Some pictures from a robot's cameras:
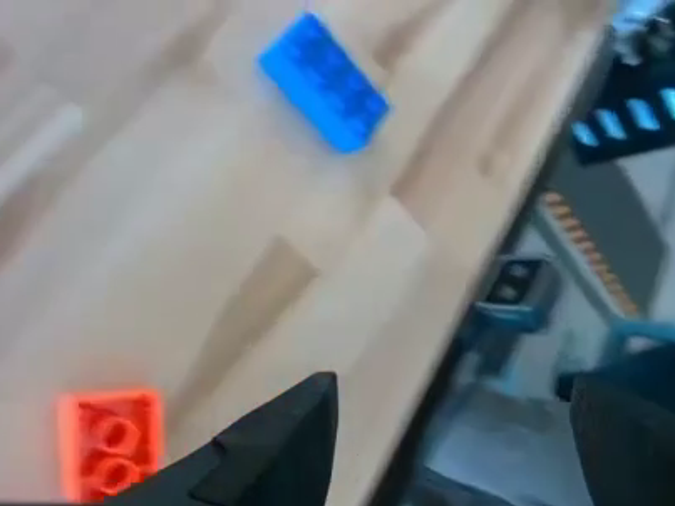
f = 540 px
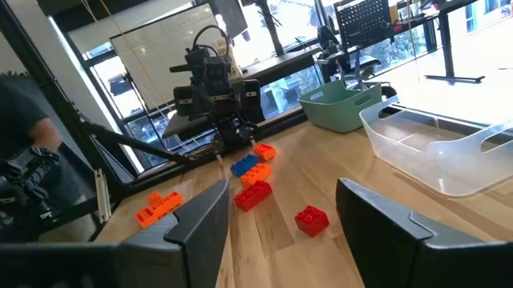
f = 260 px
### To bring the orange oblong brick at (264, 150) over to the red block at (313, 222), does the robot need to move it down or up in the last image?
down

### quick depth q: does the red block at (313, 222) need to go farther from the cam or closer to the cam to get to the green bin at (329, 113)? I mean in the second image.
farther

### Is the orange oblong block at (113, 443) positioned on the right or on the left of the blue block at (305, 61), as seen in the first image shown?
left

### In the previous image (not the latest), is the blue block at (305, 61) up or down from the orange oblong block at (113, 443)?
up

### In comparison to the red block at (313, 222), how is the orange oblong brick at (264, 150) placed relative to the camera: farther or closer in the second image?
farther

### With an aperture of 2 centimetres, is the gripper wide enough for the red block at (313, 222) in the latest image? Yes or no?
No.

